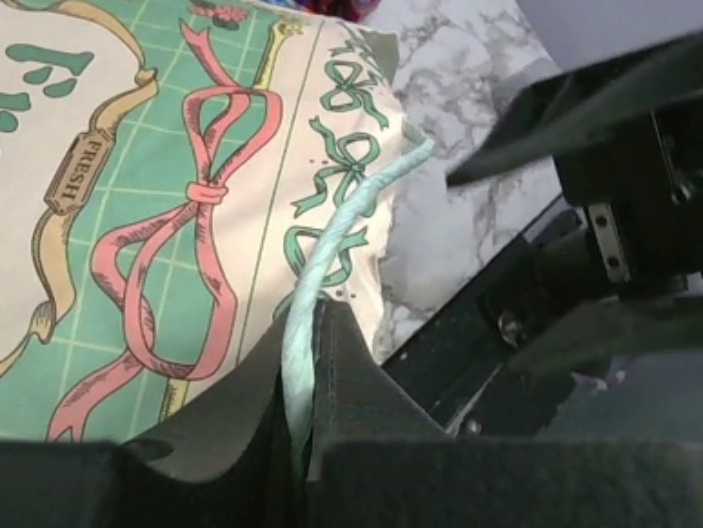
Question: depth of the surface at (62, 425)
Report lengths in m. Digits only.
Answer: 0.139

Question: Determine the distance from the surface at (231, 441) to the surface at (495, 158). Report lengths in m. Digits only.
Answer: 0.212

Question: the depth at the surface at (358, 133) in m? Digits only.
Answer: 0.197

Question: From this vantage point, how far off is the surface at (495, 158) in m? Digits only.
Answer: 0.270

